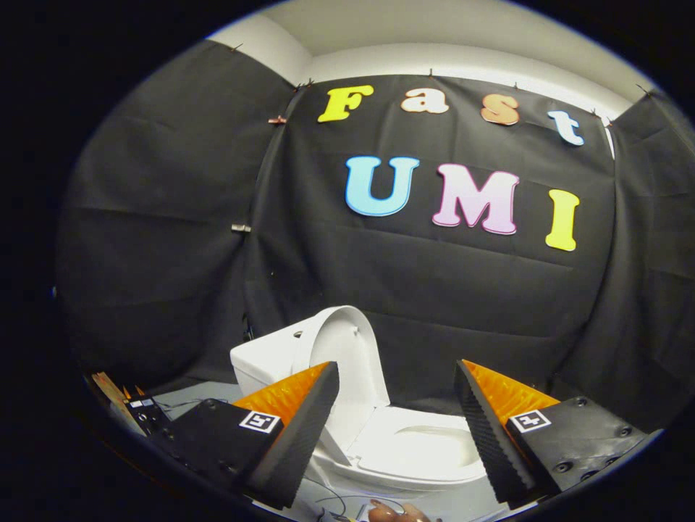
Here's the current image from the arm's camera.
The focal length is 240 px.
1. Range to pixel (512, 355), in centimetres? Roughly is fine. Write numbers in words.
seventy-one centimetres
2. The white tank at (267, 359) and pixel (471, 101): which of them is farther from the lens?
pixel (471, 101)
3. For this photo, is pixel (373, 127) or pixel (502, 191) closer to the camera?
pixel (502, 191)
